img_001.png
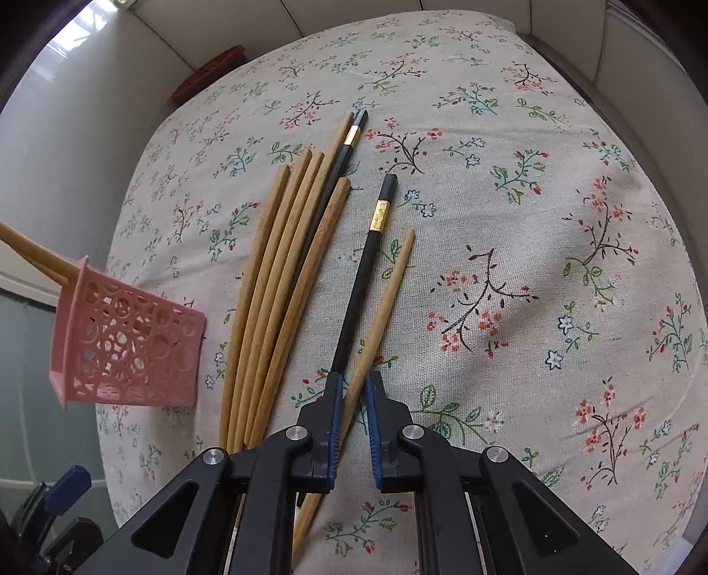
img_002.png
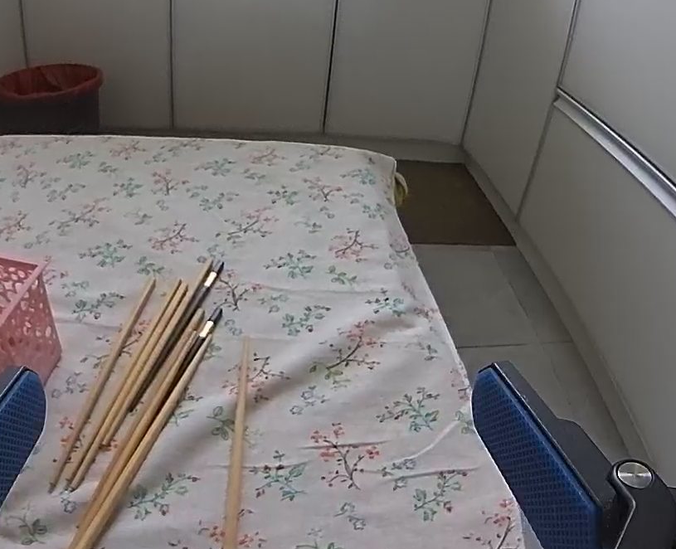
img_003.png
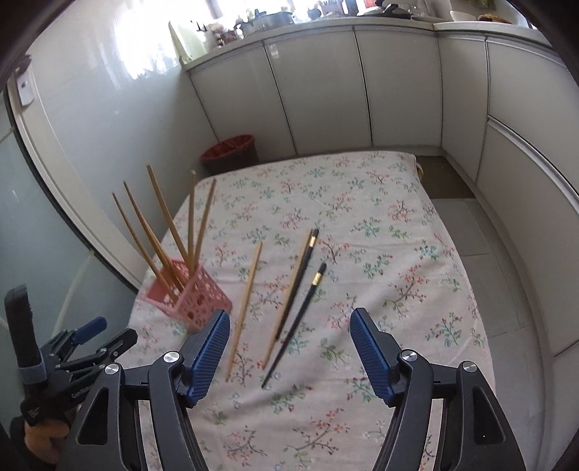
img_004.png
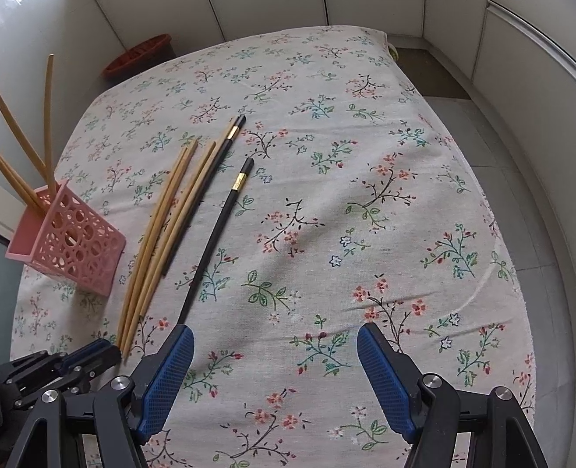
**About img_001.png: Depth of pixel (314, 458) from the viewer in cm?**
7.2 cm from the camera.

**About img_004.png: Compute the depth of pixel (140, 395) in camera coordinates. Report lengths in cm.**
About 6.1 cm from the camera.

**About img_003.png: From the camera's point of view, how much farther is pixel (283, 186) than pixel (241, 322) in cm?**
Looks like 19.4 cm.

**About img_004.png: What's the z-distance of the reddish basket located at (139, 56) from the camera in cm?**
60.2 cm, roughly.

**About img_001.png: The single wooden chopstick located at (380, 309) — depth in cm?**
Depth: 13.1 cm.

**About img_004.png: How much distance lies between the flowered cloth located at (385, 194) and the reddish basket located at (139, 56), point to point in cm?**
Estimated: 83.1 cm.

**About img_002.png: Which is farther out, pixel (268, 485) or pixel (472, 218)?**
Pixel (472, 218), by depth.

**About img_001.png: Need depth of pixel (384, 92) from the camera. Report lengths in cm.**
The depth is 16.8 cm.

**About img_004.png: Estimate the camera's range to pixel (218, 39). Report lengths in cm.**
The camera is 82.9 cm from pixel (218, 39).

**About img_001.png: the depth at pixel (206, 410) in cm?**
Estimated at 15.6 cm.

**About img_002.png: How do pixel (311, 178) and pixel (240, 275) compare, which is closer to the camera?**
Pixel (240, 275) is the nearer one.

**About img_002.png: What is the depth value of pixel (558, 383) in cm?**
Its depth is about 88.0 cm.

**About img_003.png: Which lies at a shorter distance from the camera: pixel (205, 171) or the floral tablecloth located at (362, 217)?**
The closer one is the floral tablecloth located at (362, 217).

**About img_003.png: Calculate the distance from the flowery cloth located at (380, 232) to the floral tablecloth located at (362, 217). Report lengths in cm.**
Roughly 4.8 cm.

